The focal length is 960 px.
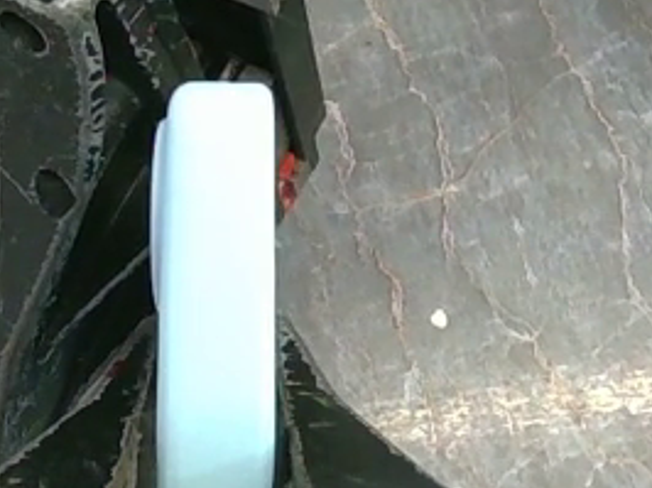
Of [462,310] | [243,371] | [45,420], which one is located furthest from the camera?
[462,310]

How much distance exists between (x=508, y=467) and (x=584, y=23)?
0.658 ft

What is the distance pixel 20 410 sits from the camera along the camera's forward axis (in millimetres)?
186

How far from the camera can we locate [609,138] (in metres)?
0.42

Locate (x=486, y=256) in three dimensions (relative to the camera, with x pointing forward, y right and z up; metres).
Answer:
(0.396, 0.064, -0.005)

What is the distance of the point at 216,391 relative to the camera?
0.10 metres

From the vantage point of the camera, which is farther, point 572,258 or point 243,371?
point 572,258

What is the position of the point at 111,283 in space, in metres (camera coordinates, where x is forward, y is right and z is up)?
(0.187, -0.042, -0.008)

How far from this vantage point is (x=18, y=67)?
135 millimetres

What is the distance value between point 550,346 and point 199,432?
30.5cm

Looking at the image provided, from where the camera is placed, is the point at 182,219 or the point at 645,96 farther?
the point at 645,96

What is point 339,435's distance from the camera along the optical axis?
99 millimetres

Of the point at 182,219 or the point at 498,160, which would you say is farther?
the point at 498,160

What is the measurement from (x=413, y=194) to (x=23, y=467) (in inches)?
12.88

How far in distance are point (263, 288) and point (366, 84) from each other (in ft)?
1.11

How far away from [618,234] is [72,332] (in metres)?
0.27

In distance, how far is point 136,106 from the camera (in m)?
0.15

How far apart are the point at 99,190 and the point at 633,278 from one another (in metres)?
0.28

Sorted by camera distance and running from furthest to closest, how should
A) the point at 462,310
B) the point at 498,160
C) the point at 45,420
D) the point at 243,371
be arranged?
the point at 498,160, the point at 462,310, the point at 45,420, the point at 243,371

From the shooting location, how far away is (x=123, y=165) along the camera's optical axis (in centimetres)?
16.3

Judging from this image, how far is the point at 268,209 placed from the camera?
3.97 inches

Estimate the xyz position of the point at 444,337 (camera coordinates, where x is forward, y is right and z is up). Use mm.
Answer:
(383, 46, -36)

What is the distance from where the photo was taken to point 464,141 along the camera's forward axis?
416 millimetres
